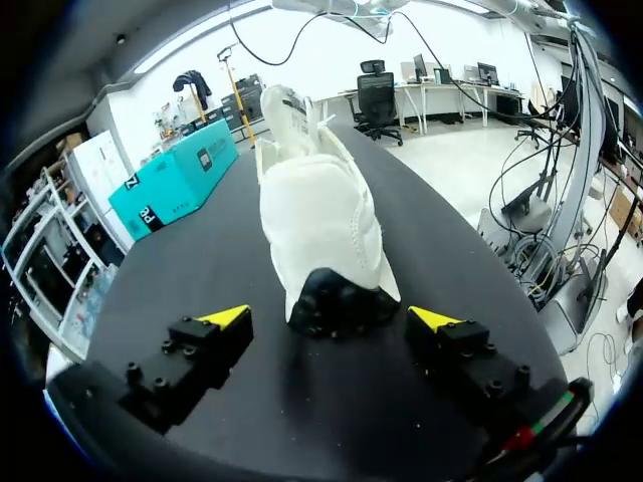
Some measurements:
the point at column 443, row 124 depth estimate - 2.841 m
d_depth(the point at column 173, row 143, the point at column 236, row 375) - 2.496 m
further back: the point at column 281, row 150 or the point at column 416, row 196 - The point at column 416, row 196
distance from camera to the point at column 250, row 359 - 0.144 m
distance from the point at column 250, row 359 to the point at column 255, row 353 - 0.007 m
lens-to-point at column 255, row 353 distance - 0.148 m
